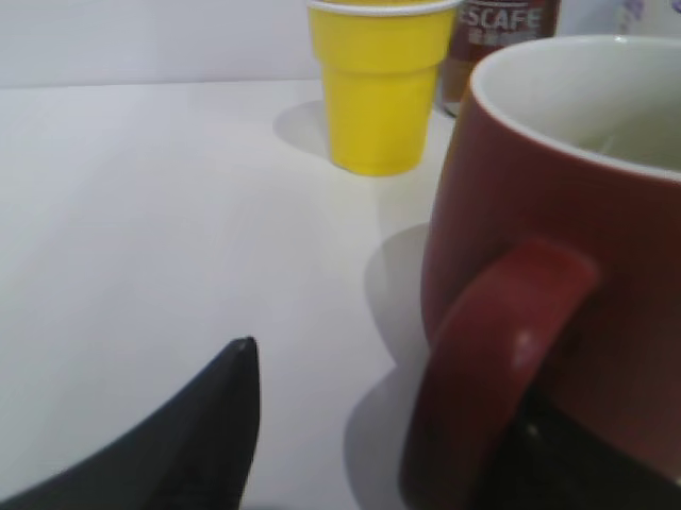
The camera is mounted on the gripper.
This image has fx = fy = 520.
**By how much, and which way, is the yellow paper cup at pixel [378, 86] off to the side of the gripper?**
right 0.012 m

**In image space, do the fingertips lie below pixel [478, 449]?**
no

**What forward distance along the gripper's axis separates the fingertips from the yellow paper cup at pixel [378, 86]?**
about 0.126 m

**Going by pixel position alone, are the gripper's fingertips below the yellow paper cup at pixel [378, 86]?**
yes

